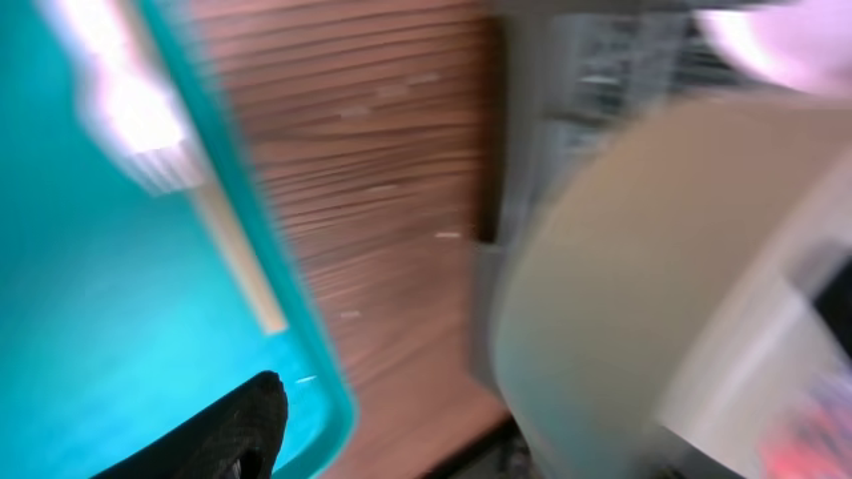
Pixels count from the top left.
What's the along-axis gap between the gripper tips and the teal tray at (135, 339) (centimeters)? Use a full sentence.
Along where the gripper points, the separation between its tips and the teal tray is 8.8 centimetres.

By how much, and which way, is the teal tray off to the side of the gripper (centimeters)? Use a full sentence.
For the fingers to line up with the teal tray, the hand should shift 13.6 centimetres to the left.

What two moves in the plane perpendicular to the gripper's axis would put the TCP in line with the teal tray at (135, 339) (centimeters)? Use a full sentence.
In gripper coordinates, pointing the fingers straight at the teal tray at (135, 339) calls for a shift of 13.6 centimetres to the left and 5.8 centimetres down.

